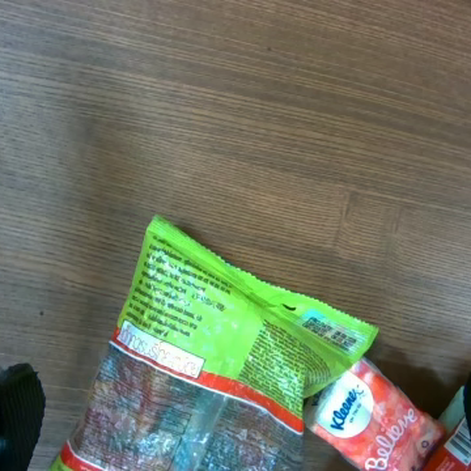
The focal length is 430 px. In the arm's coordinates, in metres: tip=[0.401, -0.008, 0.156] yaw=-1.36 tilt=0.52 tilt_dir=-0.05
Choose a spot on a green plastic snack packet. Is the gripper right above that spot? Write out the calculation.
Green plastic snack packet: pixel (230, 346)
Spot straight below the gripper: (217, 310)
Error right in the image ≈ 0.008 m
Error up in the image ≈ -0.018 m
Image right, in the arm's axes = (cos(yaw), sin(yaw)) = (cos(-1.36), sin(-1.36)) = (0.209, -0.978)
Image up, in the arm's axes = (-sin(yaw), cos(yaw)) = (0.978, 0.209)
Move = error right × image right + error up × image up = 0.008 × (0.209, -0.978) + (-0.018) × (0.978, 0.209) = (-0.016, -0.012) m
Target = tip + move = (0.401, -0.008) + (-0.016, -0.012) = (0.385, -0.020) m
Distance to move = √((-0.016)² + (-0.012)²) = 0.02000 m
Lined up (within 0.02 m)? 0.02000 ≥ 0.02, so no
